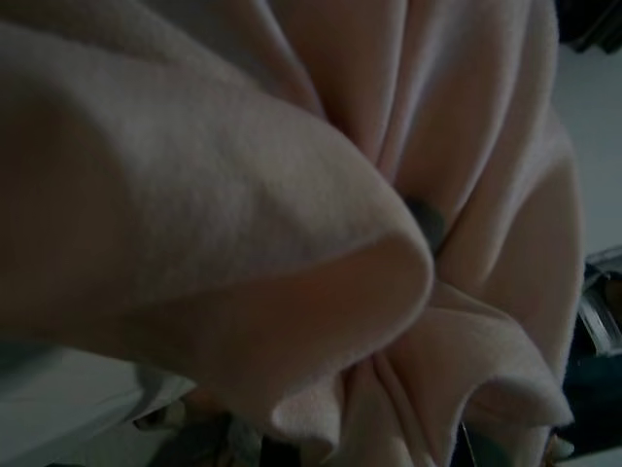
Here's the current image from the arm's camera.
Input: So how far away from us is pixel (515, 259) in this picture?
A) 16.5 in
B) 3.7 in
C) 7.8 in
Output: B
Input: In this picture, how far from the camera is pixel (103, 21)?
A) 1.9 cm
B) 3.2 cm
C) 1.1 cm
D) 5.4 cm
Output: D
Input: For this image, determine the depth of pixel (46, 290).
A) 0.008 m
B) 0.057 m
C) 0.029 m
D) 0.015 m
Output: B
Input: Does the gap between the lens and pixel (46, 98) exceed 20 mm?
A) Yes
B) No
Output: A
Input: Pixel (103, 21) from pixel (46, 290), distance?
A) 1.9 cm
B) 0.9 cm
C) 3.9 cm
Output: C
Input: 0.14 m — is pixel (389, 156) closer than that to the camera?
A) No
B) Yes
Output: B
